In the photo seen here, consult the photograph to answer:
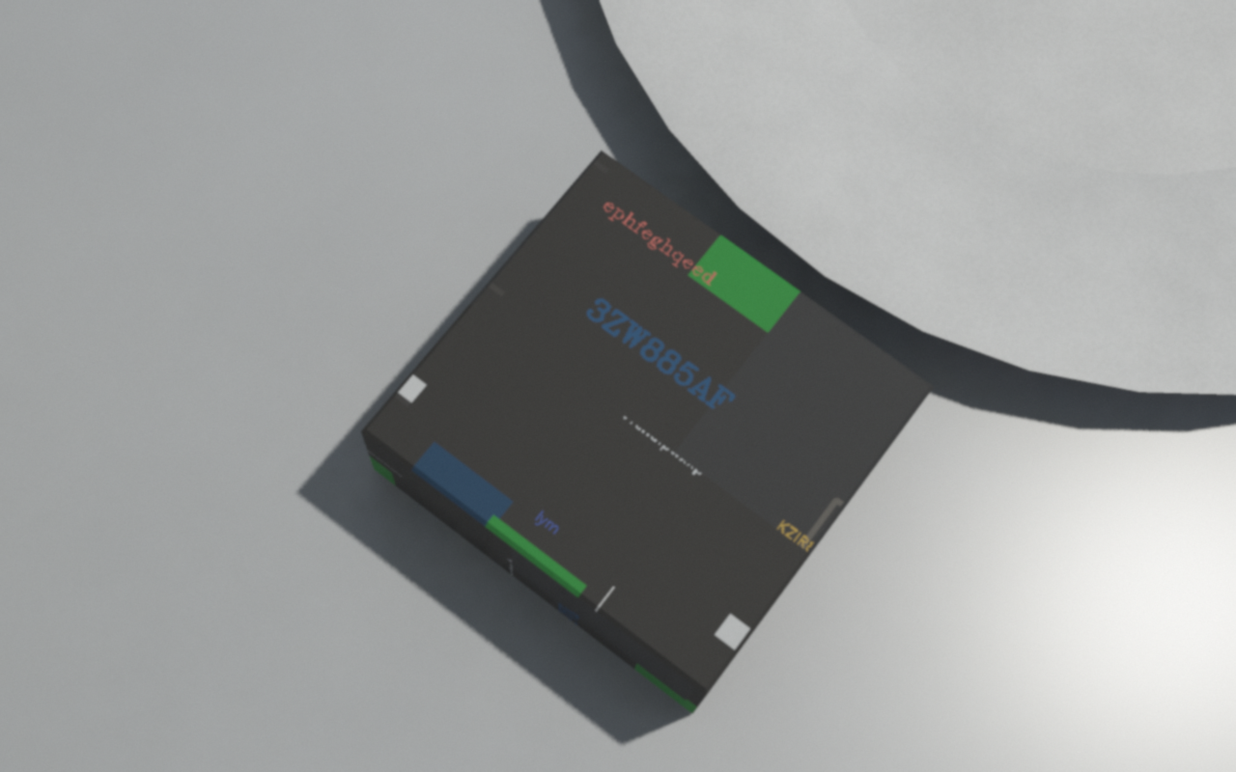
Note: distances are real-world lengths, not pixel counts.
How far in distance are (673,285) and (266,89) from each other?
0.334 feet

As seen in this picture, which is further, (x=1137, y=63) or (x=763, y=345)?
(x=1137, y=63)

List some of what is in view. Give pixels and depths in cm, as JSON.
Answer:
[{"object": "box", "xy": [643, 427], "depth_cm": 30.1}]

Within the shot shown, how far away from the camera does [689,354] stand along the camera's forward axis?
1.003 ft

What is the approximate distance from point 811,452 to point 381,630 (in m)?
0.088

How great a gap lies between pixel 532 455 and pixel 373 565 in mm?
43

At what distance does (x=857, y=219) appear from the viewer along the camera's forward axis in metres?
0.330

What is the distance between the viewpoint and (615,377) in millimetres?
304

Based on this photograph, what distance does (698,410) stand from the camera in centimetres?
30.2

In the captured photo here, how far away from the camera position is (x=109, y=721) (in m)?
0.308

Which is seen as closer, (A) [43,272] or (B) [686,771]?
(B) [686,771]

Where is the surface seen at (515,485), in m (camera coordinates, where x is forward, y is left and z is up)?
(0.296, 0.018, -0.018)

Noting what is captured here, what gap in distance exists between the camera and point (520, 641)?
1.036 feet

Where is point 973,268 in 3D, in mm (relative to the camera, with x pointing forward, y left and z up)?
(329, -70, 23)

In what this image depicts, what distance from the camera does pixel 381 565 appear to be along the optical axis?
0.319m

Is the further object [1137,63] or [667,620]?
[1137,63]

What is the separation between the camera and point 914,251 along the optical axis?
12.95 inches

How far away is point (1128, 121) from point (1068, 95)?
0.045ft
